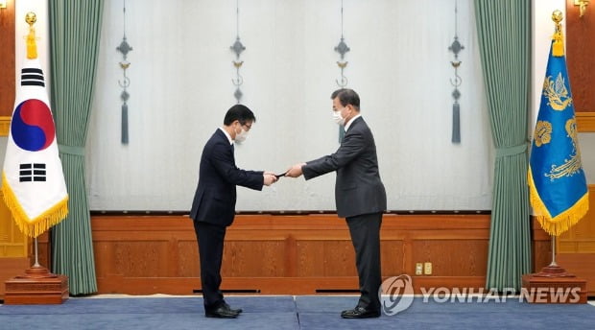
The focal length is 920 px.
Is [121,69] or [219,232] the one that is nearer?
[219,232]

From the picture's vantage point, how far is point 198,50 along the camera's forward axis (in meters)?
7.72

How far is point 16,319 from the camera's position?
614 cm

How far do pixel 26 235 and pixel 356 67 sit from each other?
301 cm

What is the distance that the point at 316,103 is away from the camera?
7750 millimetres

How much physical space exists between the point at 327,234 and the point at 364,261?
1.68m

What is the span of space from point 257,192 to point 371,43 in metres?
1.58

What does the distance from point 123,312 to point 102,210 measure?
4.78 feet

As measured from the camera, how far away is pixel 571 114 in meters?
7.04

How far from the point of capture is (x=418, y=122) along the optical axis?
306 inches

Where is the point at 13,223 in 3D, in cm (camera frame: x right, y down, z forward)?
(-226, 47, 730)

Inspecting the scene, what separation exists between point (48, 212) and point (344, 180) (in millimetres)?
2330

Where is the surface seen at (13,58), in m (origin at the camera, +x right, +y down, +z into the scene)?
(-2.30, -0.86, 7.42)

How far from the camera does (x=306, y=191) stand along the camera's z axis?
305 inches

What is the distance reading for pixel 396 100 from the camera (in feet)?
25.5

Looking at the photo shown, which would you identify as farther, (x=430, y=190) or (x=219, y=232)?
(x=430, y=190)

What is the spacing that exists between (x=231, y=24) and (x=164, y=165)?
132 cm

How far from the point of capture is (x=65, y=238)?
24.5 ft

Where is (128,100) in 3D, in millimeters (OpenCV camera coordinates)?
(-1426, -545, 7715)

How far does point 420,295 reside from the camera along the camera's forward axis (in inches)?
293

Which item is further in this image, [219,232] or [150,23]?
[150,23]
